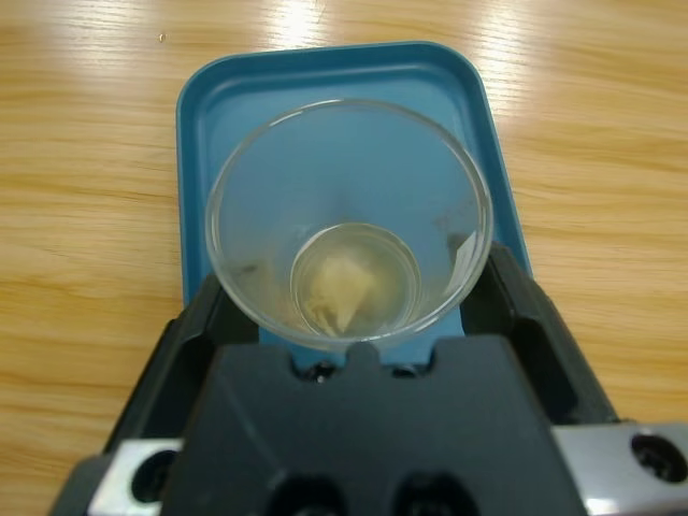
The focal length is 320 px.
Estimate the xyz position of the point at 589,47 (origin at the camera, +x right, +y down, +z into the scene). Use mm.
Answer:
(160, -155, 208)

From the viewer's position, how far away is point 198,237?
6.54 inches

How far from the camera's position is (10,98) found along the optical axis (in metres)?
0.181

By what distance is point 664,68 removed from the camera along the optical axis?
0.209m

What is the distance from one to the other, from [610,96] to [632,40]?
0.192ft

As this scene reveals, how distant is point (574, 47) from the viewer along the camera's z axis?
20.8 centimetres

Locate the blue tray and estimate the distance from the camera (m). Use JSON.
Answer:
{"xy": [216, 97], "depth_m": 0.182}

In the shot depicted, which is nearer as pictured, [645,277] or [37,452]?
[37,452]

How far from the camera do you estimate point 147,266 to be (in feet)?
0.541

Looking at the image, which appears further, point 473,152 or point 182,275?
point 473,152

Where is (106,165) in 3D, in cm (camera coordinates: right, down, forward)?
(-13.5, -6.3, 17.5)

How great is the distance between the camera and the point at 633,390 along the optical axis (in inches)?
6.43

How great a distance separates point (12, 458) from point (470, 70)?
1.018ft

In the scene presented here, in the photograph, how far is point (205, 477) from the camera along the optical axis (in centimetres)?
4.2

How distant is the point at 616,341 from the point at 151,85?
0.299 metres

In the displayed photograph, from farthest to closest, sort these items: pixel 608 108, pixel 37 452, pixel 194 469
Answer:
pixel 608 108 > pixel 37 452 > pixel 194 469

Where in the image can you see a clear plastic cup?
[349,226]

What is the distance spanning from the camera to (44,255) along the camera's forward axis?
0.163 metres

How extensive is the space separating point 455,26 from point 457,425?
0.250 meters
